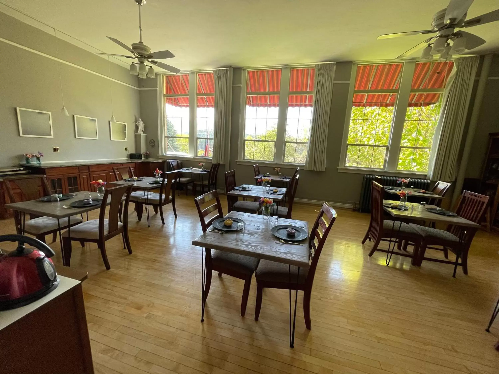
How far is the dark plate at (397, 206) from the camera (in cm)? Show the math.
Edges: (383, 204), (408, 209)
True size: about 35.2 cm
Size in pixels = sqrt((408 - 383)^2 + (209 - 204)^2) = 25 px
Focal length: about 190 px
Depth = focal length * true size / size in pixels = 190 * 35.2 / 25 = 267.5 cm
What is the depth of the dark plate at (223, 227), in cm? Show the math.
Edges: (211, 224), (245, 224)
True size: about 29.2 cm
Size in pixels = 245 - 211 = 34 px
Depth = focal length * true size / size in pixels = 190 * 29.2 / 34 = 163.2 cm
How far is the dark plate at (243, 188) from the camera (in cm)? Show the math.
Edges: (234, 188), (251, 188)
True size: about 29.0 cm
Size in pixels = 251 - 234 = 17 px
Depth = focal length * true size / size in pixels = 190 * 29.0 / 17 = 324.1 cm
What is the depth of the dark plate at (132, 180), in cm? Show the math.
Edges: (122, 180), (143, 179)
True size: about 39.5 cm
Size in pixels = sqrt((143 - 122)^2 + (180 - 179)^2) = 21 px
Depth = focal length * true size / size in pixels = 190 * 39.5 / 21 = 357.4 cm
